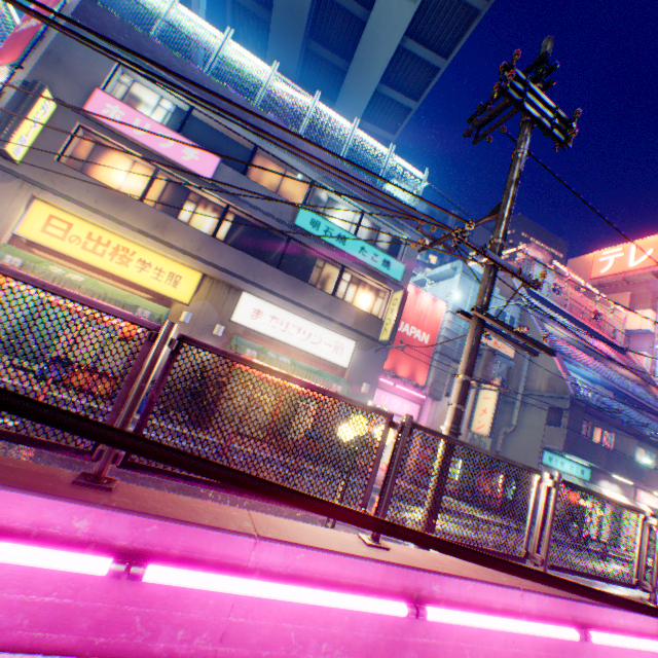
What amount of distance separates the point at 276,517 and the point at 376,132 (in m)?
30.5

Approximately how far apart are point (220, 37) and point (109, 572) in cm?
1829

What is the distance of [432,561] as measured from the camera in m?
3.32

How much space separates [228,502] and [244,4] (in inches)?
1141

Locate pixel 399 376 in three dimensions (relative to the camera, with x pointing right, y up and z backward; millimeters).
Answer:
(3743, -2541, -17484)

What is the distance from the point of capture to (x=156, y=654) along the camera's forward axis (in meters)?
2.21

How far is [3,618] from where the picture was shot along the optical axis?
1938 millimetres

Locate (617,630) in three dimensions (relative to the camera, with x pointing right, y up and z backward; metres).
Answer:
(3.52, -3.69, -4.02)

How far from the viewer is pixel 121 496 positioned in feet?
7.80

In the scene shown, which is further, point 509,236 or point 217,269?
point 509,236

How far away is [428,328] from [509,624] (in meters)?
16.0

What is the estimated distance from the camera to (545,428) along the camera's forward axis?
19047 mm

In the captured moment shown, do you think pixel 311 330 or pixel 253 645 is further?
pixel 311 330

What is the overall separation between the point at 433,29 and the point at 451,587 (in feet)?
86.9

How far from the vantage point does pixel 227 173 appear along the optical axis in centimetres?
1328

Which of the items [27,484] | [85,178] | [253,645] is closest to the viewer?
[27,484]

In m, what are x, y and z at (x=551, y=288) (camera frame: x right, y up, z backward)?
(20.99, 3.83, -31.03)

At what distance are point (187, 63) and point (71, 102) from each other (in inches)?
179

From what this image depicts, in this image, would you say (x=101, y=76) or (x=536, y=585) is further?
(x=101, y=76)

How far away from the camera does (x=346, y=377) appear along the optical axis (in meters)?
14.5

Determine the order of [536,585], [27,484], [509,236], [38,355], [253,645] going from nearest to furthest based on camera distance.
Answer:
[27,484] → [253,645] → [536,585] → [38,355] → [509,236]

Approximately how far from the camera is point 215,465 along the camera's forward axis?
0.78 metres

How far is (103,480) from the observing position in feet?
7.93
